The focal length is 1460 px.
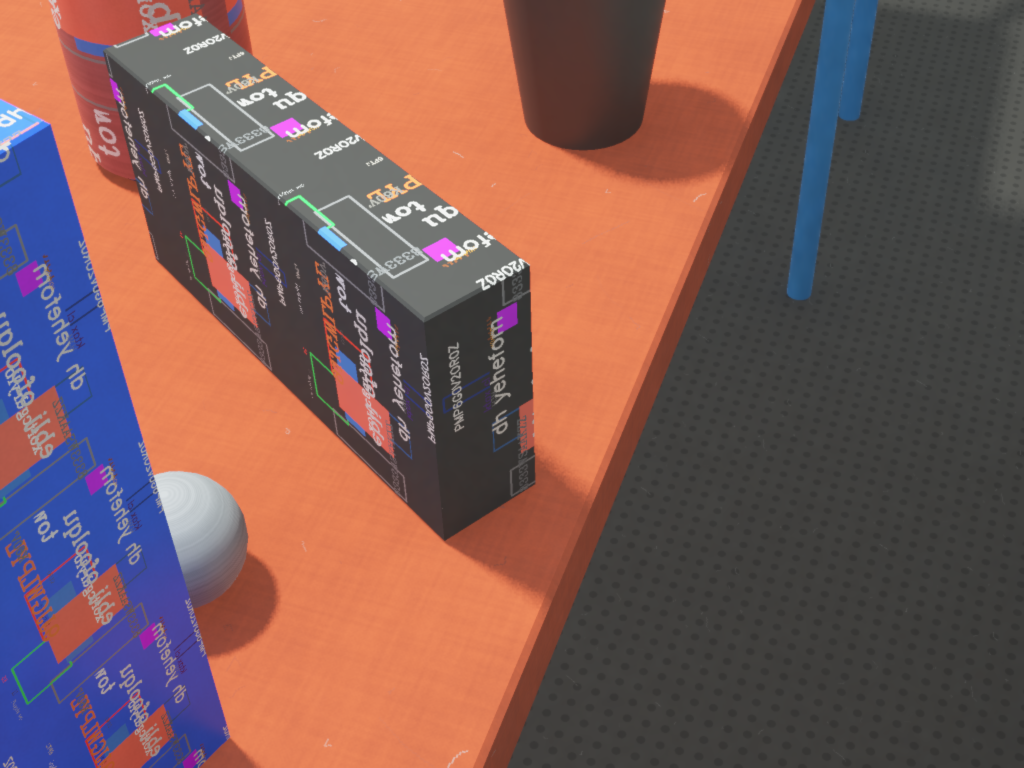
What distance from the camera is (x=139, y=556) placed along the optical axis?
329mm

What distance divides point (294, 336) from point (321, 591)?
8.4 cm

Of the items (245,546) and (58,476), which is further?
(245,546)

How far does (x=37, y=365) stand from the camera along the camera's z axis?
27.9cm

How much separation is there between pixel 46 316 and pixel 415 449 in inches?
6.45

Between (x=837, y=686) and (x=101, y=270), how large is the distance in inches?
37.12

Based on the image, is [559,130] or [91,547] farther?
[559,130]

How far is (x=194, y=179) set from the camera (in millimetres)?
468

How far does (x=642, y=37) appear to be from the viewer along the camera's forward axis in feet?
1.813

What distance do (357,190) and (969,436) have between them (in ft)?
4.030

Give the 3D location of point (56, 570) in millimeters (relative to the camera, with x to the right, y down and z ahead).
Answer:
(-96, 39, 308)

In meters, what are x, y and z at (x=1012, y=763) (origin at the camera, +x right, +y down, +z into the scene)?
(0.428, 0.324, 1.250)

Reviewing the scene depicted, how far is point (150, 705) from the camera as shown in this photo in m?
0.357

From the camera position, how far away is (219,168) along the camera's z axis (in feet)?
1.463

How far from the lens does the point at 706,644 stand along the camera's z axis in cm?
134.7

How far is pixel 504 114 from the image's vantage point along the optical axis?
0.606m
